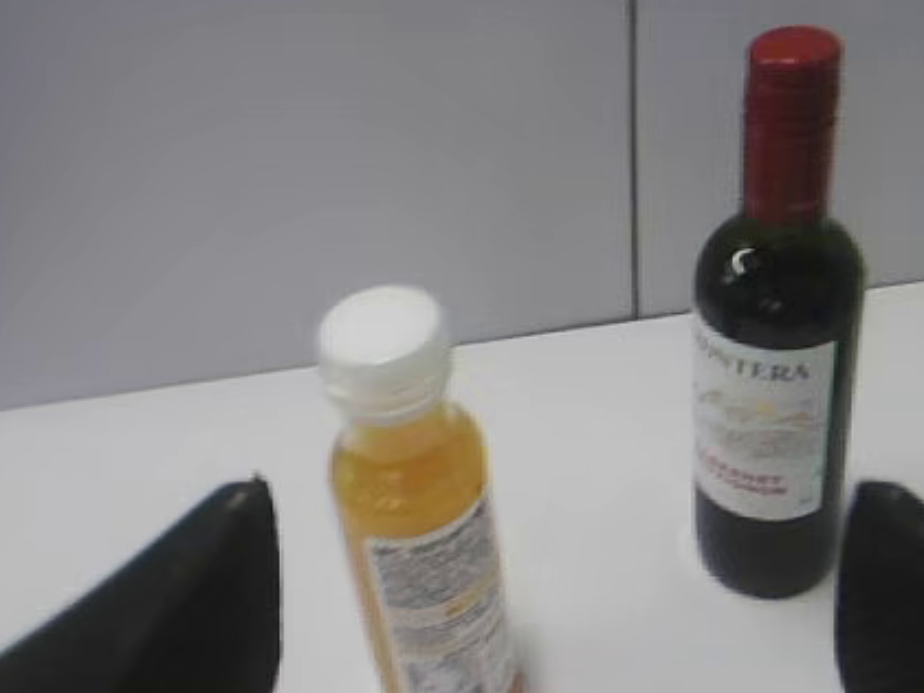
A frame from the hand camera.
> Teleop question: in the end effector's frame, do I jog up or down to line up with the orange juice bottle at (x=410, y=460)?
down
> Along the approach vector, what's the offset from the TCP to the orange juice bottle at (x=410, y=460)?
16.6 centimeters
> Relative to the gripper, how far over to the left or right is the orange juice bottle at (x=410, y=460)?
left by 3.9 centimeters
